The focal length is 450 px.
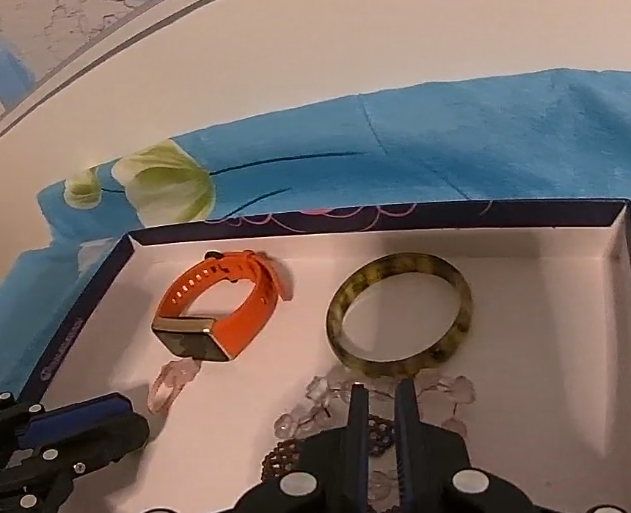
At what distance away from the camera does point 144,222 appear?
41.5cm

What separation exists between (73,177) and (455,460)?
19.61 inches

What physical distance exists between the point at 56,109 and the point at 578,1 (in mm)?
460

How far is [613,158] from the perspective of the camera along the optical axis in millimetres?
193

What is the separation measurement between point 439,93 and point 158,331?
19.5 centimetres

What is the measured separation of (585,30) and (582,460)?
0.669 feet

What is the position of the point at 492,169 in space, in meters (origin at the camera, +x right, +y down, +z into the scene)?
(0.096, -0.049, 0.230)

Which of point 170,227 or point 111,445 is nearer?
point 111,445

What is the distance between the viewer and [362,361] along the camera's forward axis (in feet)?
0.548

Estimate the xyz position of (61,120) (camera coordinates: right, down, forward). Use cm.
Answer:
(-27.3, -14.5, 40.9)

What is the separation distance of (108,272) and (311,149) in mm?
158

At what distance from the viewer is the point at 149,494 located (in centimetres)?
17.3

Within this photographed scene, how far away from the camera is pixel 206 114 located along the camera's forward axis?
0.331 m

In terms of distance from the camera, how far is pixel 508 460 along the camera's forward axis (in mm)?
125

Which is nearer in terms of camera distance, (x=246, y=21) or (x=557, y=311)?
(x=557, y=311)

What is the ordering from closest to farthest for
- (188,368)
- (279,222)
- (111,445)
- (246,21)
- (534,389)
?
(534,389)
(111,445)
(188,368)
(279,222)
(246,21)

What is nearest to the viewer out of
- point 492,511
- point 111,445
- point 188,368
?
point 492,511

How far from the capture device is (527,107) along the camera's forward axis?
20.8 centimetres

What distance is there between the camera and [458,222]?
0.604 ft

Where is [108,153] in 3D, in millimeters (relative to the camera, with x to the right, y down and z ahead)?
(-211, -105, 415)

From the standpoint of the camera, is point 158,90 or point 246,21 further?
point 158,90

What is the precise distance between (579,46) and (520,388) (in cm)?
17.8

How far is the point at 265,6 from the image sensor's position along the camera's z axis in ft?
0.814
